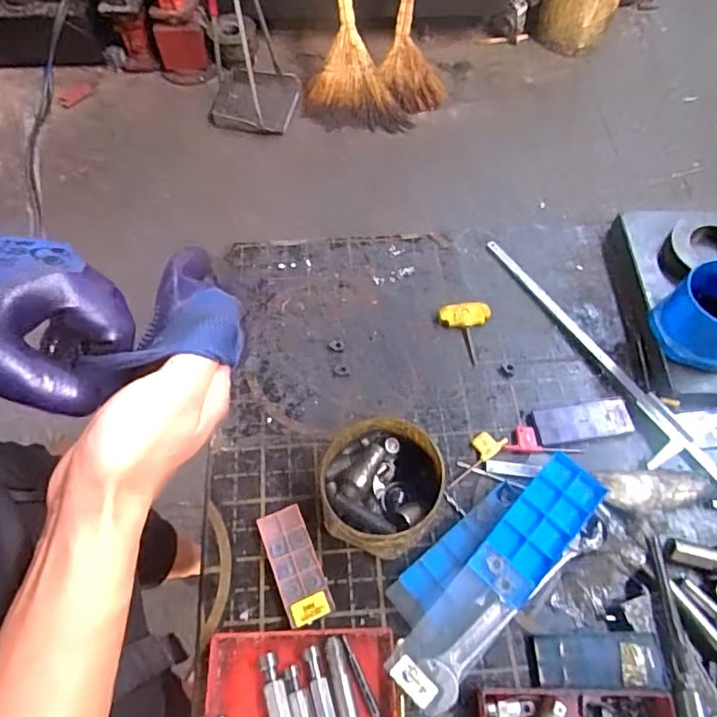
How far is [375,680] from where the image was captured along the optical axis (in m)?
0.44

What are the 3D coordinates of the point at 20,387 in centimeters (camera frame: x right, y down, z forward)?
(-18.6, 1.6, 29.1)

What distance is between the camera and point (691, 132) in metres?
1.71

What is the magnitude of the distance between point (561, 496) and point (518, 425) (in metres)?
0.09

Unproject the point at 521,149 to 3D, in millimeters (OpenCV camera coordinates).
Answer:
(545, -702, 1776)

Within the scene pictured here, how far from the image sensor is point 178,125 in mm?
1851

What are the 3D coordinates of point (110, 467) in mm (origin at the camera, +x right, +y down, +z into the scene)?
(-118, 52, 252)

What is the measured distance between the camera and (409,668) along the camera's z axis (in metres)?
0.43

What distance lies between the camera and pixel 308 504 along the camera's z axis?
0.51 metres

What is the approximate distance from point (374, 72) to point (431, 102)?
0.726ft

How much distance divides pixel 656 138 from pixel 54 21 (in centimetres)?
207.4

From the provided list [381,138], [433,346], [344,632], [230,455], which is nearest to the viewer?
[344,632]

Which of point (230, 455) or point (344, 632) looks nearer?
point (344, 632)

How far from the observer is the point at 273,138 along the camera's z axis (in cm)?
180.2

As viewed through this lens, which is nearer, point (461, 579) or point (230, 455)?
point (461, 579)

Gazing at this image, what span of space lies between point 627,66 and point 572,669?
2.06 metres

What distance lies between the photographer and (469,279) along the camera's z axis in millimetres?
624

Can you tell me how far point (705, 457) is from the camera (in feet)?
1.67

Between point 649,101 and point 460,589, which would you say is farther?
point 649,101

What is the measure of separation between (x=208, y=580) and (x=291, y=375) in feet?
0.71

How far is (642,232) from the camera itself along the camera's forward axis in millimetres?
620

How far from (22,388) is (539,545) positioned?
1.355 feet

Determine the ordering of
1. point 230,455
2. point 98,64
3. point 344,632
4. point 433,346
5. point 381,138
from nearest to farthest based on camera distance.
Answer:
point 344,632 < point 230,455 < point 433,346 < point 381,138 < point 98,64
